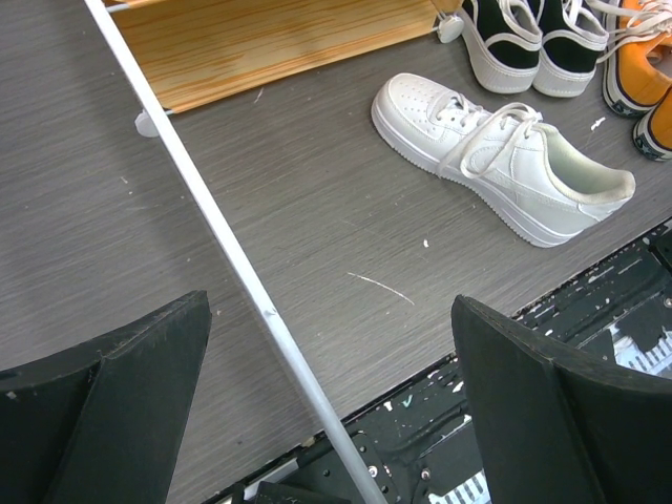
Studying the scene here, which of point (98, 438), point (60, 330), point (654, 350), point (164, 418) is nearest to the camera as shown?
point (98, 438)

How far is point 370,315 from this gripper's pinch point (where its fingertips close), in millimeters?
291

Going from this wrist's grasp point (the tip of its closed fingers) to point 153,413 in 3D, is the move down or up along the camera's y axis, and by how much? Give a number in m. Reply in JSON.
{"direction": "down", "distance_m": 0.023}

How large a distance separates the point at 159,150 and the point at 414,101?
292 millimetres

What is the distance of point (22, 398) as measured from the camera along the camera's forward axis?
0.059m

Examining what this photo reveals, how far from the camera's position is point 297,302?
1.409 feet

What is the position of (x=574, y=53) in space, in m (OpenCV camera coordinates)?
(0.290, -0.244, 0.494)

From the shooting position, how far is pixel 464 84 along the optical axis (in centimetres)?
54.0

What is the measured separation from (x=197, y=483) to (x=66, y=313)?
0.207 meters

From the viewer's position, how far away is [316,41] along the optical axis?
517mm

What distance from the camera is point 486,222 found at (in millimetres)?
482

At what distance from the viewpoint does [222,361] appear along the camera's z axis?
40.4 cm

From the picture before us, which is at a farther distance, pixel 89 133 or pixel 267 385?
pixel 89 133

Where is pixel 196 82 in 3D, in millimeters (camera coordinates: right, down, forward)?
(-164, -201, 479)

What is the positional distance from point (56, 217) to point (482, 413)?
46.5 cm

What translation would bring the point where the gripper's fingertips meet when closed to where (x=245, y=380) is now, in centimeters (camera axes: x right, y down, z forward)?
(-8.7, 10.7, 25.1)

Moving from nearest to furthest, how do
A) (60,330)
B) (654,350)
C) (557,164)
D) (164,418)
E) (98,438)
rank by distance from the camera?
(98,438) < (164,418) < (60,330) < (557,164) < (654,350)

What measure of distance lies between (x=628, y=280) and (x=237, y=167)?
0.474m

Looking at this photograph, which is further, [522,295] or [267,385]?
[522,295]

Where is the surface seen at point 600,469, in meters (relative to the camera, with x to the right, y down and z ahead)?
(0.045, 0.037, 0.069)

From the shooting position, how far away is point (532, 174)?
1.317 feet

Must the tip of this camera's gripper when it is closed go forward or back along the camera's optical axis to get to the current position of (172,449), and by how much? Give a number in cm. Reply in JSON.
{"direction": "back", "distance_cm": 3.4}

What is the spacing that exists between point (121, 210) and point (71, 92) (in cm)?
16.4

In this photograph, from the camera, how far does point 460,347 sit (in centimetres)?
13.9

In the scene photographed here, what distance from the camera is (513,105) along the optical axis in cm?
40.2

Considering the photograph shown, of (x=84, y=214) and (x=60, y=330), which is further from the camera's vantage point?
(x=84, y=214)

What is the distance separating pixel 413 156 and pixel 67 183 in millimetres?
385
